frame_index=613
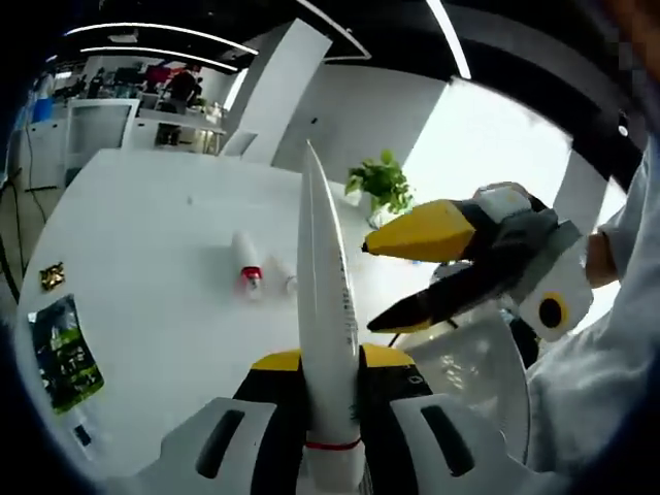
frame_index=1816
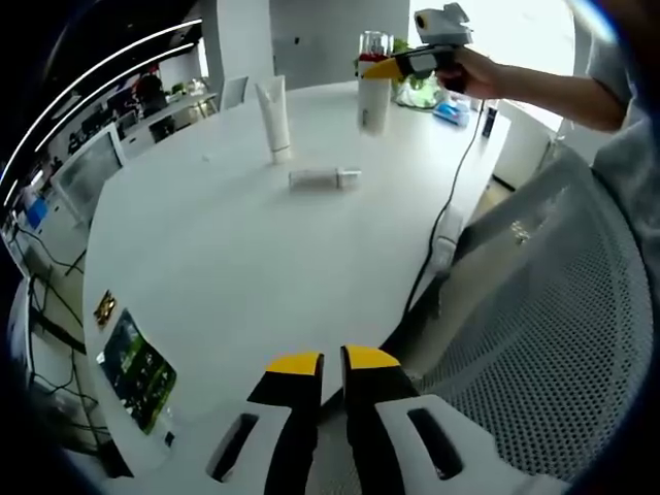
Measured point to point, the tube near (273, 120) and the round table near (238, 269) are twenty-eight centimetres apart.
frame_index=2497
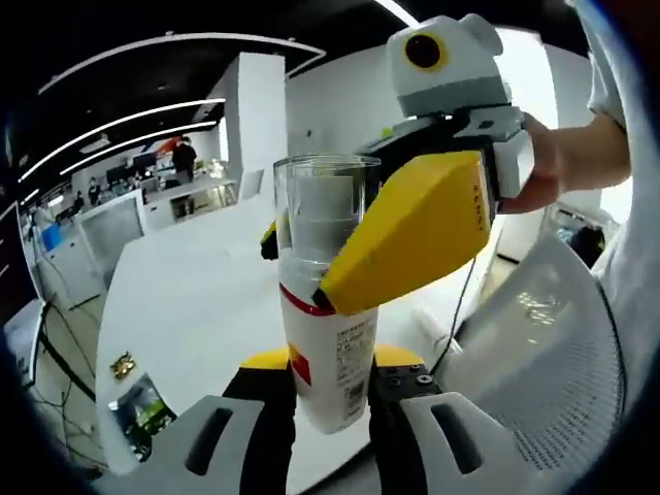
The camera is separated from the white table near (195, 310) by thirty-seven centimetres.
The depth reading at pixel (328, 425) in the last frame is eight centimetres.
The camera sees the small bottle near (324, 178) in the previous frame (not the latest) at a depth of thirty-five centimetres.
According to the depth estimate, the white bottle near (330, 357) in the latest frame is six centimetres from the camera.
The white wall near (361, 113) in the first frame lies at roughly two hundred seventy-four centimetres from the camera.
